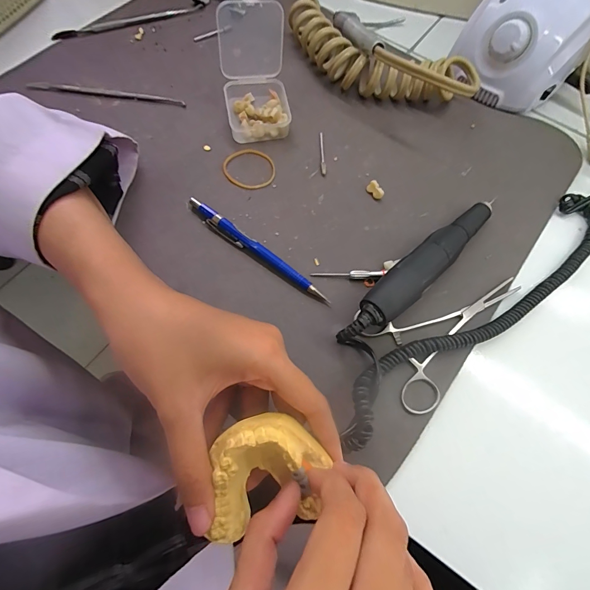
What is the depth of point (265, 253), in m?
0.258
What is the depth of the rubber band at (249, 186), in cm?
29.5
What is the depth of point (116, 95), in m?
0.318
